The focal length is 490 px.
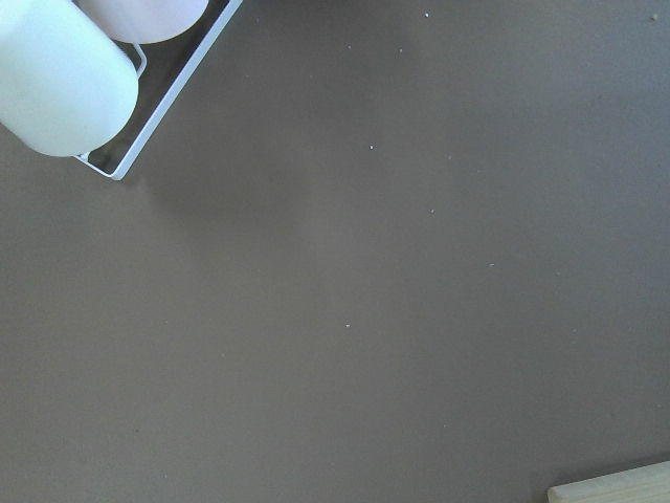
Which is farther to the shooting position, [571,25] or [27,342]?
[571,25]

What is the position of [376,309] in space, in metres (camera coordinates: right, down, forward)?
(0.030, 0.041, 0.359)

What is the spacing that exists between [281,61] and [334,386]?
24.3 centimetres

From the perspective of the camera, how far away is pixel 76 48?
0.231 m

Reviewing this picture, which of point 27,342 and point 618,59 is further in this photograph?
point 618,59

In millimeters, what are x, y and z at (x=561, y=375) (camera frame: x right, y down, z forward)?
(169, 90, 363)

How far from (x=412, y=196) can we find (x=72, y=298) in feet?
0.848

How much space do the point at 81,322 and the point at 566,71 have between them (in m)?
0.407

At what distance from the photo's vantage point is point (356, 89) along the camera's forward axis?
0.365 metres

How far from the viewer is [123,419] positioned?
34.9cm

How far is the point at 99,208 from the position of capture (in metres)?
0.354

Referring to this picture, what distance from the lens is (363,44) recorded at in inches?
14.41

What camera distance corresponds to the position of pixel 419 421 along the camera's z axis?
357mm

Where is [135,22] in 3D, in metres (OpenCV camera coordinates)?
(-0.107, -0.124, 0.260)

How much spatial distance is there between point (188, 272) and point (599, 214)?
1.017 ft

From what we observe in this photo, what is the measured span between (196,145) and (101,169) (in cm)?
7.0

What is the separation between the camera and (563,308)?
1.197 ft

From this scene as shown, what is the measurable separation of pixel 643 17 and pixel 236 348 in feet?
1.318

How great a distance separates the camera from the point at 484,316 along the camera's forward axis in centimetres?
36.2

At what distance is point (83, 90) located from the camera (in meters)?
0.241
